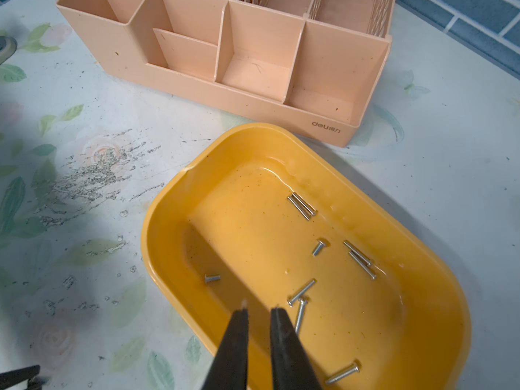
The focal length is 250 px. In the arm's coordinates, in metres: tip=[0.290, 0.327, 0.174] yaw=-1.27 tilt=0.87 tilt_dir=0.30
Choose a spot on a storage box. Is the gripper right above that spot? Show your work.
Storage box: pixel (430, 285)
Going straight down, the gripper lands at: (253, 302)
Gap right in the picture ≈ 0.151 m
Gap up in the picture ≈ 0.016 m
Picture right, in the arm's axes = (cos(yaw), sin(yaw)) = (cos(-1.27), sin(-1.27)) = (0.296, -0.955)
Picture up, in the arm's axes = (-sin(yaw), cos(yaw)) = (0.955, 0.296)
Move = gap right × picture right + gap up × picture up = 0.151 × (0.296, -0.955) + 0.016 × (0.955, 0.296) = (0.060, -0.139) m
New position = tip + move = (0.290, 0.327) + (0.060, -0.139) = (0.350, 0.188) m
Length of the move = √(0.060² + (-0.139)²) = 0.151 m
Lined up (within 0.02 m)? 0.151 ≥ 0.02, so no
